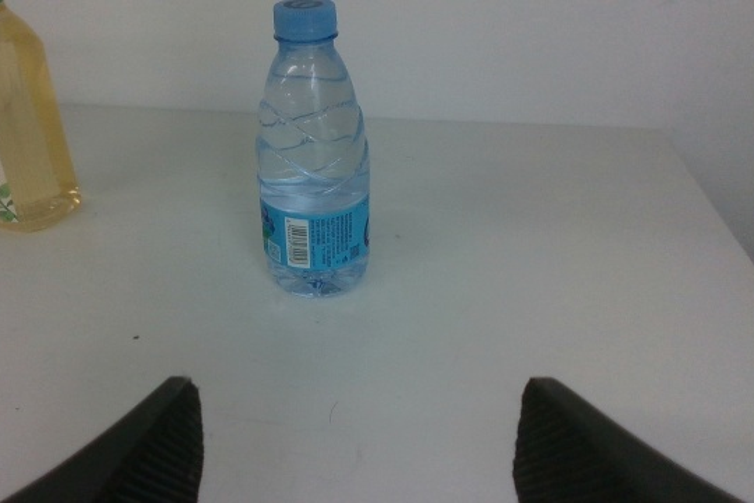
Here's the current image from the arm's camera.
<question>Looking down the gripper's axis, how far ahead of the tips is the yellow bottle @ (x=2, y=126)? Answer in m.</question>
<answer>0.315 meters</answer>
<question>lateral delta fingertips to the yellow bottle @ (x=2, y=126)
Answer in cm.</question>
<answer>22.0 centimeters to the left</answer>
